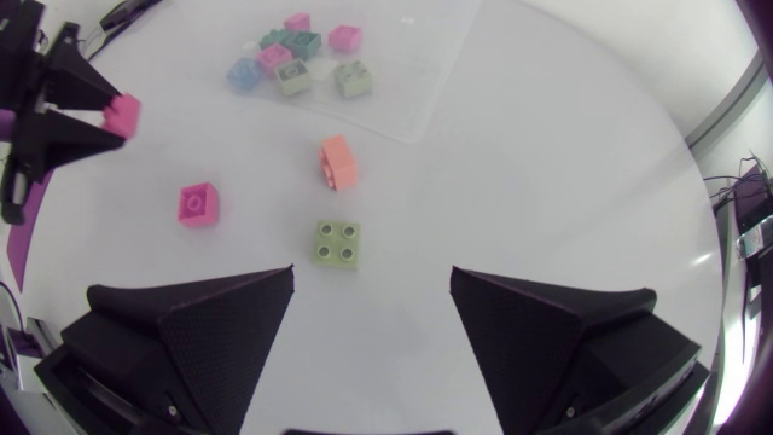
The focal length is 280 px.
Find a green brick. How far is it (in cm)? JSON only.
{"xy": [338, 242], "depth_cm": 18.8}
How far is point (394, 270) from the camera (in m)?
0.202
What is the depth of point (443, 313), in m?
0.189
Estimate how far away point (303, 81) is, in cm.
25.6
